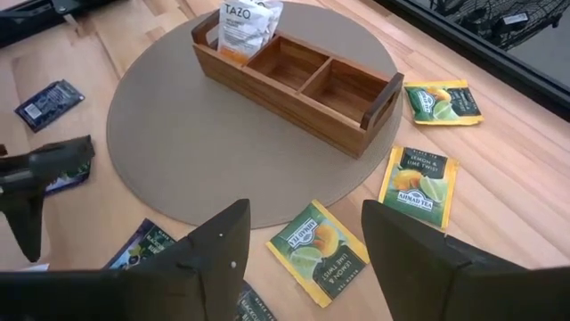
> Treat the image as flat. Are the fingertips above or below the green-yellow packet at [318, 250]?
In the image, the fingertips are above the green-yellow packet at [318, 250].
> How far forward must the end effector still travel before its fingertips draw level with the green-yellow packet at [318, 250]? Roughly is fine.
Around 5 in to go.
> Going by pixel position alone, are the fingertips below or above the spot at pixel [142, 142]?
The fingertips appear below the spot at pixel [142, 142] in the photo.
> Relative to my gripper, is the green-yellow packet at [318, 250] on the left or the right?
Right.
